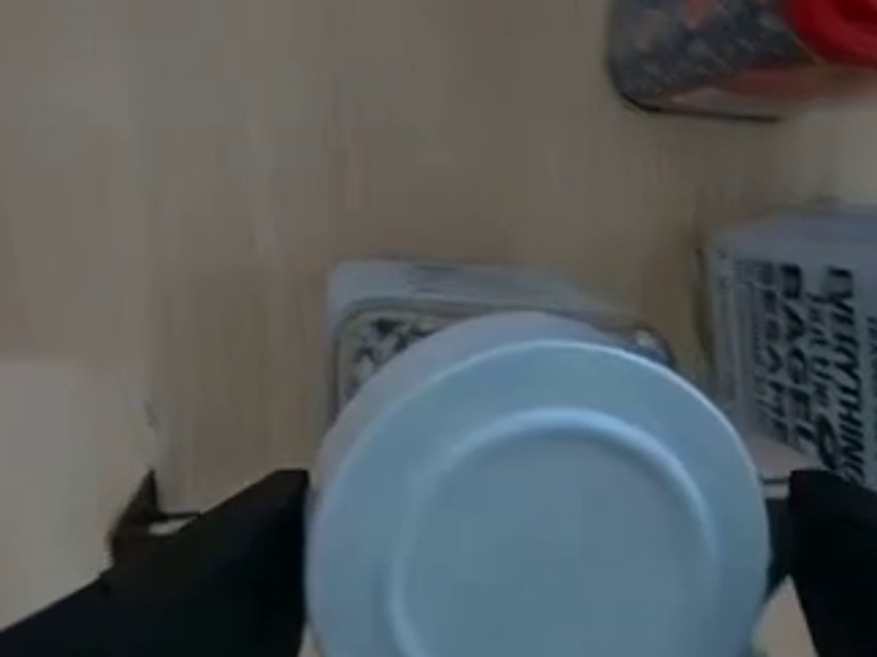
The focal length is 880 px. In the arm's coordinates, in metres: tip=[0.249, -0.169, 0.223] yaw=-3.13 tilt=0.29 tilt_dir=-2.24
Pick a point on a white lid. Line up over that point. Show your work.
White lid: at (534, 563)
Spot straight below the gripper: (549, 504)
Error right in the picture ~ -0.008 m
Error up in the picture ~ 0.001 m
Picture right, in the arm's axes = (cos(yaw), sin(yaw)) = (cos(-3.13), sin(-3.13)) = (-1.000, -0.012)
Picture up, in the arm's axes = (-sin(yaw), cos(yaw)) = (0.012, -1.000)
Move = error right * picture right + error up * picture up = -0.008 * (-1.000, -0.012) + 0.001 * (0.012, -1.000) = (0.008, -0.001) m
Goal = tip + move = (0.249, -0.169) + (0.008, -0.001) = (0.257, -0.170) m
Distance to move = sqrt(0.008**2 + (-0.001)**2) = 0.008 m
Lined up before the move (within 0.02 m)? 0.008 < 0.02, so yes
